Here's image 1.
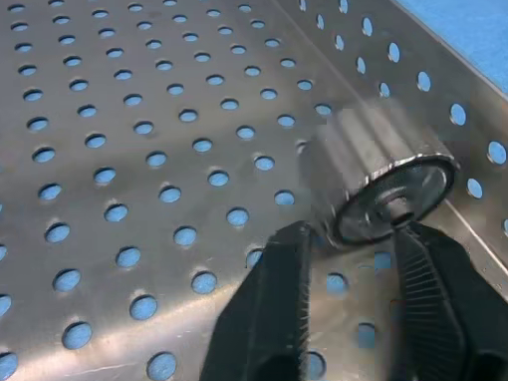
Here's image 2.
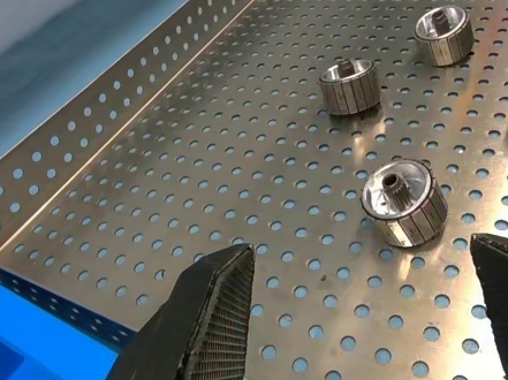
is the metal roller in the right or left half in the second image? right
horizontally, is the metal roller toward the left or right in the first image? right
